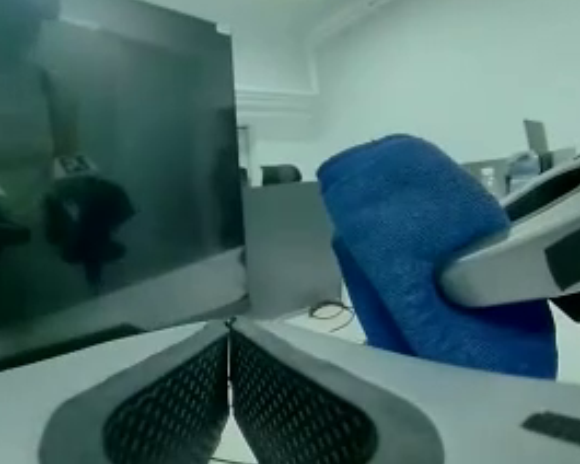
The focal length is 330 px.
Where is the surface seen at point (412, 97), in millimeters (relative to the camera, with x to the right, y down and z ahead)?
(1246, -1266, 3065)

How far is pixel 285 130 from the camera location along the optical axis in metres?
4.053

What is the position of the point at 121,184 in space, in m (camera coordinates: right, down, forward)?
(-0.155, -0.040, 0.278)

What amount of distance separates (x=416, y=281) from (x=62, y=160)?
27.1 centimetres

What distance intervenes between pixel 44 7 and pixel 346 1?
4.263 m

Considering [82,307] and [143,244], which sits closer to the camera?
[82,307]

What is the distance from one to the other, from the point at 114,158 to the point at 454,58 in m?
3.287

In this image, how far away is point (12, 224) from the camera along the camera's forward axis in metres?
0.205

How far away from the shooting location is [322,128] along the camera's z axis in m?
3.943

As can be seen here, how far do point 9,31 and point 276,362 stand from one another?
303 mm

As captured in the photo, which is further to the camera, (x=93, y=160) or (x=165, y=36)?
(x=165, y=36)

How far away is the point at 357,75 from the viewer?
3423 mm

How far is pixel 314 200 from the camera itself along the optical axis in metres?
0.625

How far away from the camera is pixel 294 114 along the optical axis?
406.3 cm

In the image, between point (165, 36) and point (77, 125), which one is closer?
point (77, 125)

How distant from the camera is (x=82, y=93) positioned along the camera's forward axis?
23.4cm

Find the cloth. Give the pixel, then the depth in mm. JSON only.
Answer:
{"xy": [416, 257], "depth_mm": 156}

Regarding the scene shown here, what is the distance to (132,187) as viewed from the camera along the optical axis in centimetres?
28.8
